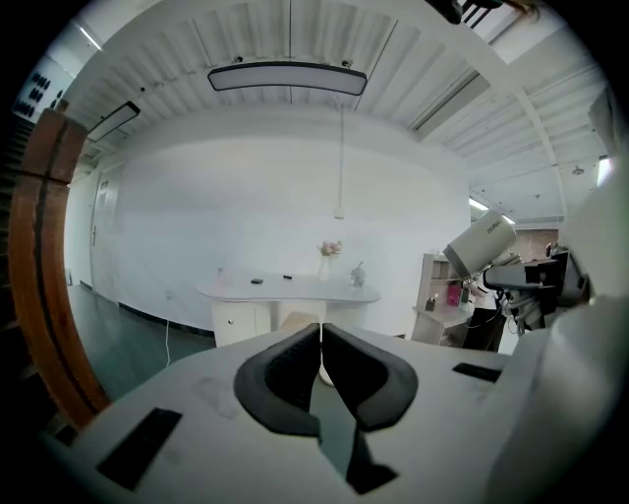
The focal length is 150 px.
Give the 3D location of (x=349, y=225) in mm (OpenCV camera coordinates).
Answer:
(294, -231, 1303)

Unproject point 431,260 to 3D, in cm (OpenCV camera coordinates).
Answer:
(116.6, 8.8, 128.0)

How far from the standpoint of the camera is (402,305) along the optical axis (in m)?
1.402

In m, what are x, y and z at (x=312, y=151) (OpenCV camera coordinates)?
(-0.043, -0.941, 1.233)

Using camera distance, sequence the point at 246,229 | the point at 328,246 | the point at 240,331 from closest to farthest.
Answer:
1. the point at 240,331
2. the point at 328,246
3. the point at 246,229

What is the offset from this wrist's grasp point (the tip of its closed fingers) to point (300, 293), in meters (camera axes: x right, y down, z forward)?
(-0.099, 0.182, 0.694)

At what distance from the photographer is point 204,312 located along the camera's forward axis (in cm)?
120.3

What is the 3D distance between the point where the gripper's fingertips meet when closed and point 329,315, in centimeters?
90.7

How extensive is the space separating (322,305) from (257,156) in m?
1.501

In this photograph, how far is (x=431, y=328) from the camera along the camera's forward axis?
113.3cm

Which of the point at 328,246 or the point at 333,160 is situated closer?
the point at 328,246

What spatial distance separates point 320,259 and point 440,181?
1.733 m

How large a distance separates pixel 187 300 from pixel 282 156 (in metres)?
1.698

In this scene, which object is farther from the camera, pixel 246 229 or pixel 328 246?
pixel 246 229

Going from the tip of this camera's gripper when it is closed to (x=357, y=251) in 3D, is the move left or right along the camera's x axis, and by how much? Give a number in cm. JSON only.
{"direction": "right", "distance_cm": 36.1}

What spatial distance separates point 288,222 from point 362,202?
27.48 inches

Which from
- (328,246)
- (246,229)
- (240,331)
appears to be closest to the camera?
(240,331)

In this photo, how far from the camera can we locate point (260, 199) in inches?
47.76

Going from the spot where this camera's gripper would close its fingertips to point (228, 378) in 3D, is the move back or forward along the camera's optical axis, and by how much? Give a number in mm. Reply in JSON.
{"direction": "back", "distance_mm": 66}

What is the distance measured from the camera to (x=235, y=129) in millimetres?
1137

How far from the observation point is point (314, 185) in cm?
125.5

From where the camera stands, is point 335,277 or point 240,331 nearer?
point 240,331

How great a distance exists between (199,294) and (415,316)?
229.5 centimetres

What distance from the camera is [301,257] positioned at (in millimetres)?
1277

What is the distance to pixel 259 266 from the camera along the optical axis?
4.080 ft

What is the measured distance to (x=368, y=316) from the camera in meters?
1.371

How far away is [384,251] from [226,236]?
1466 mm
